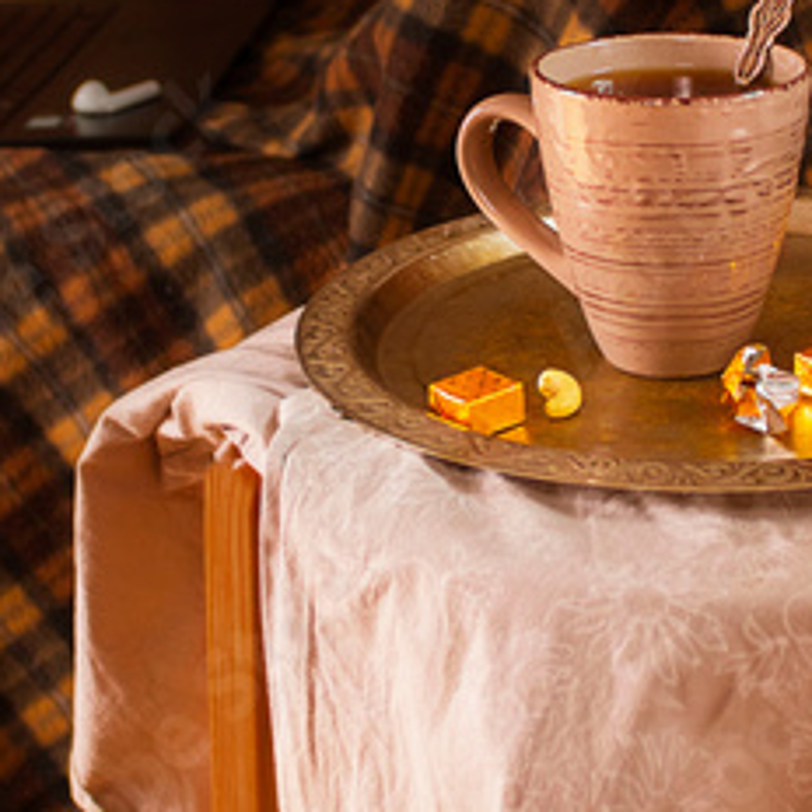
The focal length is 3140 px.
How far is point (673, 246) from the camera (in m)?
1.145
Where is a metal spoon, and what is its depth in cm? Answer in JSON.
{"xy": [764, 29], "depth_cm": 117.5}
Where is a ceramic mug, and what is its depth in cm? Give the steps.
Pixel: (652, 190)
Endpoints: (603, 40), (712, 369)
Span in the image = √((712 − 603)² + (369 − 40)²) = 347 px
Physical span ≈ 12.7 cm
Distance from the camera = focal length × physical span / span in the image = 3140 × 12.7 / 347 = 114.9 cm
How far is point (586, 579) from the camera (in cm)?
105.5
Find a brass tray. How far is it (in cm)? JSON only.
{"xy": [691, 418], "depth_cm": 113.6}
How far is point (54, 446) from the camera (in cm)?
174.3
